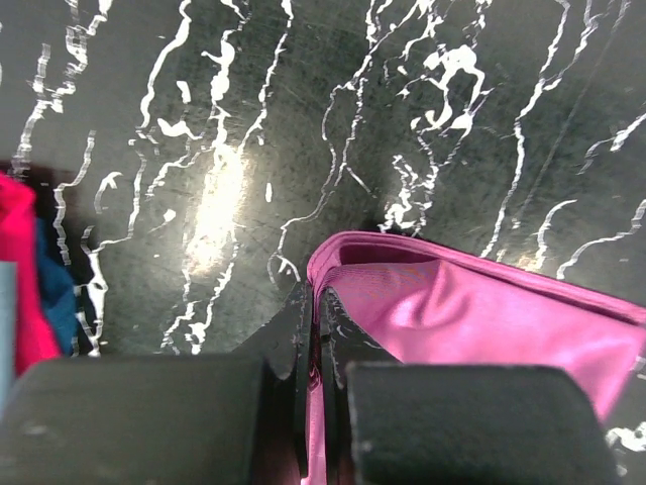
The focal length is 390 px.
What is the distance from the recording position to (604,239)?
8.24 inches

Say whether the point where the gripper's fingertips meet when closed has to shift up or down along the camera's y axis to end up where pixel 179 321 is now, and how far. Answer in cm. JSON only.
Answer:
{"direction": "down", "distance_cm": 2.7}

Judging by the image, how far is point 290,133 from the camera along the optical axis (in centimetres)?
20.9

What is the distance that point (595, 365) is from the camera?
0.736 feet

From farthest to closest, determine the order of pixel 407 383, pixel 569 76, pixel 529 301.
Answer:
pixel 529 301 > pixel 569 76 > pixel 407 383

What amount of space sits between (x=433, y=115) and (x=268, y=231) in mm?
107

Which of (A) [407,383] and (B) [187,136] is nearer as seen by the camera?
(A) [407,383]

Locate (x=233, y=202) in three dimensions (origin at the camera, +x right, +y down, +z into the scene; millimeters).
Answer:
(-51, -24, 220)

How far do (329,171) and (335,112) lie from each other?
0.03 metres

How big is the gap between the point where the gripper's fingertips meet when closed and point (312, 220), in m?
0.08

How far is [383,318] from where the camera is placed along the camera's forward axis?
0.740 feet

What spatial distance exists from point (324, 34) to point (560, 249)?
169mm

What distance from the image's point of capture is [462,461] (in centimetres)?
3.2

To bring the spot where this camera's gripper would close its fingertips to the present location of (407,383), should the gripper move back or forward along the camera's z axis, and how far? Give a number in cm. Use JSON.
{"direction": "back", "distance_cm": 10.8}

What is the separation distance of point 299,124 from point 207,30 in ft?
0.22

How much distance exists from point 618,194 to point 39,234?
32.0cm

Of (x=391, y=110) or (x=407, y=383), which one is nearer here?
(x=407, y=383)

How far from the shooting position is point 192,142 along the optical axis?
0.21 meters

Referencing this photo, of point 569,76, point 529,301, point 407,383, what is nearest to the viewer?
point 407,383

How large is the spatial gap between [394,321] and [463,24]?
0.16 meters

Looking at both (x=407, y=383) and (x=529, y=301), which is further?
(x=529, y=301)

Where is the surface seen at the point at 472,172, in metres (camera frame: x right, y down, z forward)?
(0.078, -0.039, 0.207)

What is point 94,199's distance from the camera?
0.740 feet

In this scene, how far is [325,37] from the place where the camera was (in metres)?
0.20

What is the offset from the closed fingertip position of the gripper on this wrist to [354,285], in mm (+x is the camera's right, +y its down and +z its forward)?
(19, 3, 72)

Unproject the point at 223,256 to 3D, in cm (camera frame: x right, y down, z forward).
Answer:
(-5.8, 0.6, 22.8)

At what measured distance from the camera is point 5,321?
0.19m
